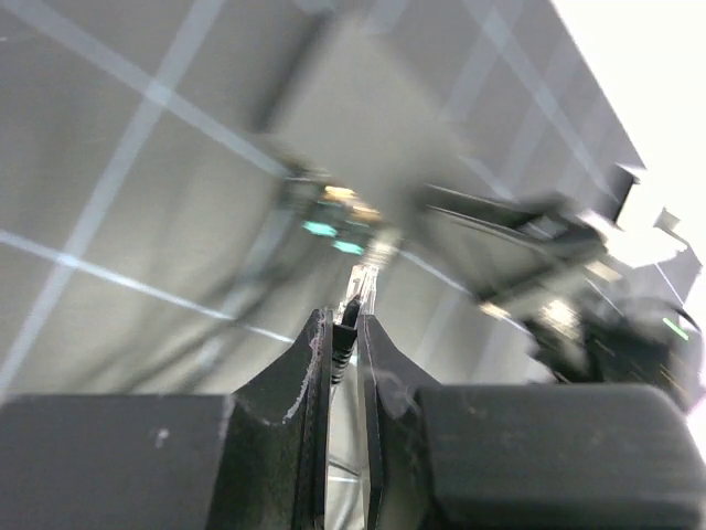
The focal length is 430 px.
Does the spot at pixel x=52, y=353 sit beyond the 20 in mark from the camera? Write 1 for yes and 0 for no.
0
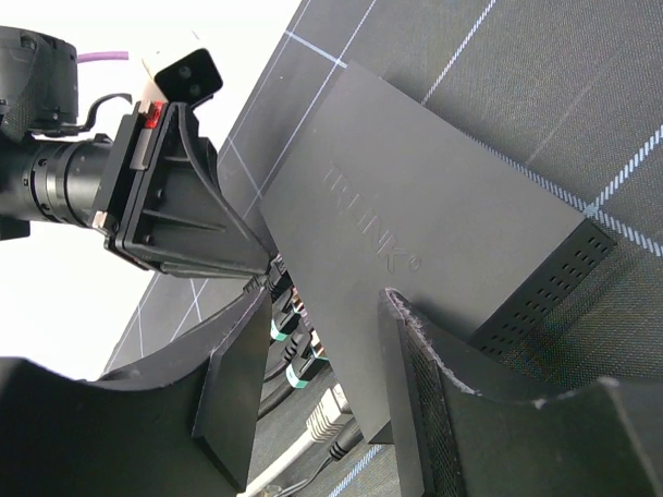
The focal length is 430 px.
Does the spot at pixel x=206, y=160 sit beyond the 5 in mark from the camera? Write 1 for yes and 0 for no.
1
